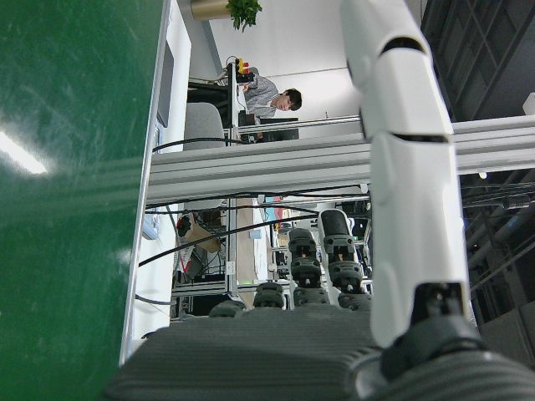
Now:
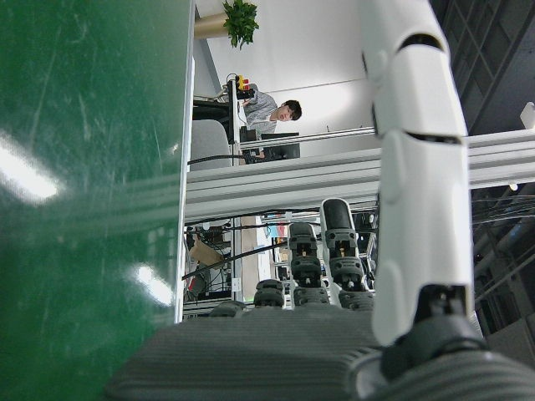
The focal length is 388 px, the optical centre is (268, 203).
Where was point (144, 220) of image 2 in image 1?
[94, 200]
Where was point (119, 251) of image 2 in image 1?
[60, 229]
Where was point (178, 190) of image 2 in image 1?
[140, 173]
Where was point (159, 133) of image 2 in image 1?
[118, 116]
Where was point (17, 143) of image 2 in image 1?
out of view
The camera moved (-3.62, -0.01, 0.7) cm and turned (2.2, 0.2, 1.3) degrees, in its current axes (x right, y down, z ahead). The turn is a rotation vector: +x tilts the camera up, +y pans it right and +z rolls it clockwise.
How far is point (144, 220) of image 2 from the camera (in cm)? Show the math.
Match in image 1: (94, 200)
Lens distortion: small
With the camera's turn undone = (94, 200) rotated by (-2.2, -0.2, -1.3) degrees = (92, 219)
Parallax in x = 92 - 144 = -52 px
Pixels from centre = 92 - 268 = -176 px
Depth = (focal length * move right - pixels from centre * move ahead) / parallax = (388 * (-3.62) - (-176) * 0.7) / (-52) = (-1404.56 - (-123.2)) / (-52) = -1281.36 / (-52) = 24.6 cm
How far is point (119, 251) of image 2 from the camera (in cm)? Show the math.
Match in image 1: (60, 229)
Lens distortion: small
With the camera's turn undone = (60, 229) rotated by (-2.2, -0.2, -1.3) degrees = (58, 249)
Parallax in x = 58 - 119 = -61 px
Pixels from centre = 58 - 268 = -210 px
Depth = (focal length * move right - pixels from centre * move ahead) / parallax = (388 * (-3.62) - (-210) * 0.7) / (-61) = (-1404.56 - (-147)) / (-61) = -1257.56 / (-61) = 20.6 cm
